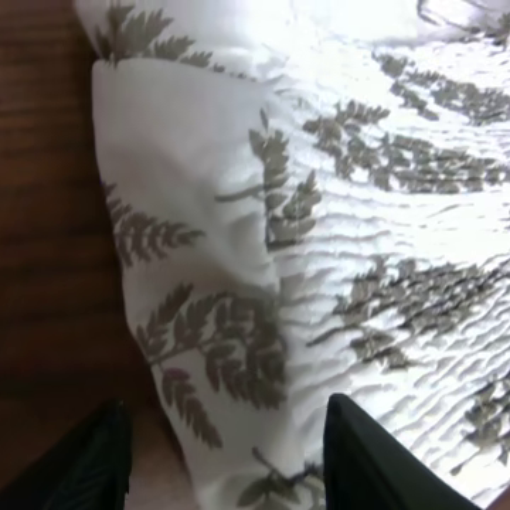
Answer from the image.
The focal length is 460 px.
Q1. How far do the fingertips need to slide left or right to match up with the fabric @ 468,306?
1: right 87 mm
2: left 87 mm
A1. 1

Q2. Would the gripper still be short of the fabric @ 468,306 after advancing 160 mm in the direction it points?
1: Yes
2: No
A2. 2

